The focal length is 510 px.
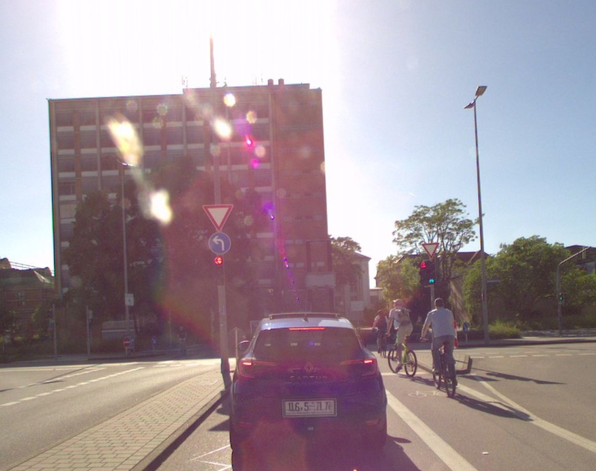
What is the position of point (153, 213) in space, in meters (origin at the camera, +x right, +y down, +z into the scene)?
(-14.36, -1.96, 51.42)

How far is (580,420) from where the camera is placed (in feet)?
22.6

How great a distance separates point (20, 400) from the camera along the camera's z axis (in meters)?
10.9

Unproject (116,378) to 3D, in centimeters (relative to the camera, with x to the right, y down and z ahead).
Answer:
(-539, 417, 1460)

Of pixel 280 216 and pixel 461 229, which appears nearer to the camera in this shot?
pixel 461 229

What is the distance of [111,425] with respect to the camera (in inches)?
261

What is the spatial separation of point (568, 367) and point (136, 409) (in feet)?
36.9

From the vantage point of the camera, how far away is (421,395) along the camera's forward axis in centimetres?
939

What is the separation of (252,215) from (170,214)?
944 cm

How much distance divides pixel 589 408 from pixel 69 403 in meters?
9.43

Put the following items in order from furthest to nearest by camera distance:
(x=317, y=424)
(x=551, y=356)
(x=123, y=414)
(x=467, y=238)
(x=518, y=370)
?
(x=467, y=238) > (x=551, y=356) > (x=518, y=370) > (x=123, y=414) > (x=317, y=424)

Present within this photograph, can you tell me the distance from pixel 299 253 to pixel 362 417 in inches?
2959

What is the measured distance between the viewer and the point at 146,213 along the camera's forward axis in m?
52.7

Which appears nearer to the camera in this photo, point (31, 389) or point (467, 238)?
point (31, 389)

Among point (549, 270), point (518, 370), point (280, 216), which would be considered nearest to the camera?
point (518, 370)

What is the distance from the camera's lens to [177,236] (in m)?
51.5

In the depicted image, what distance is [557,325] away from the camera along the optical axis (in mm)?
43346

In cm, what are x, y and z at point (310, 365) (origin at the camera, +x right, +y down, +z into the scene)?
(13, 136, 525)

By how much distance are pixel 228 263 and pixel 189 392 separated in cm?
4584

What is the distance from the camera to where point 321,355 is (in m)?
5.39

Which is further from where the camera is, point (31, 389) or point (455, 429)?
point (31, 389)

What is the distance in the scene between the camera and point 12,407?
9.84 m

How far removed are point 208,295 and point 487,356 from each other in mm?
38481
